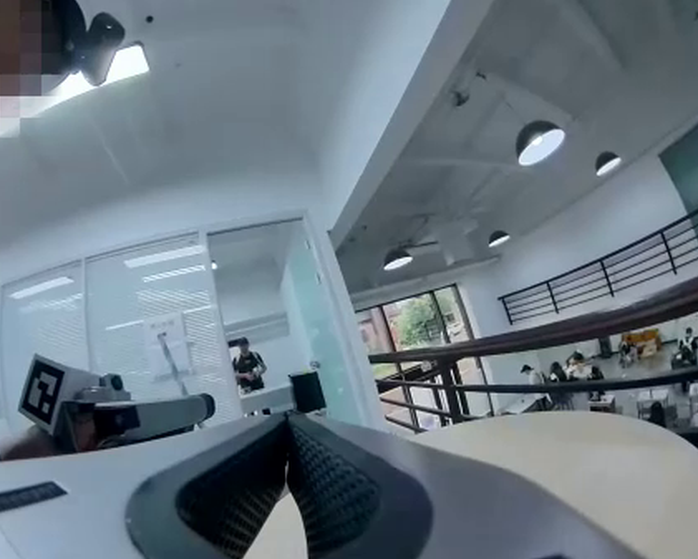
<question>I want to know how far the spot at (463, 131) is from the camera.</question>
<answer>About 358.6 centimeters.</answer>
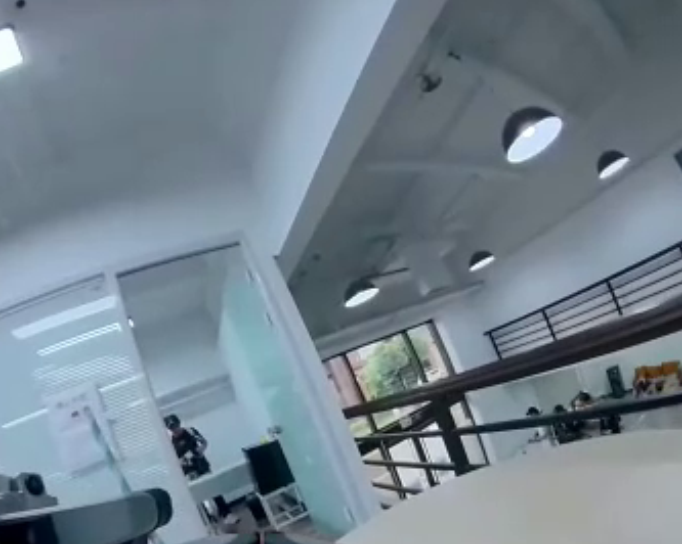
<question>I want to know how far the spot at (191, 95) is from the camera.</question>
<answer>About 224.0 centimeters.</answer>
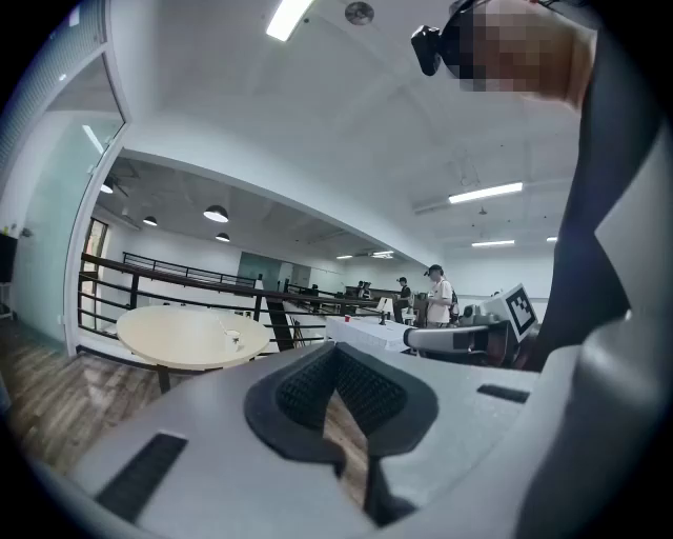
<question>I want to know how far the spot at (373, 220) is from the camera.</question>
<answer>About 285.6 centimeters.</answer>
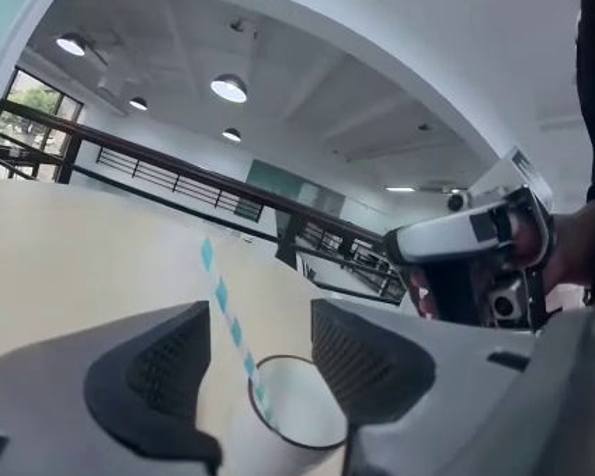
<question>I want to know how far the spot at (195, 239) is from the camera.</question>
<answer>About 64.6 centimeters.</answer>
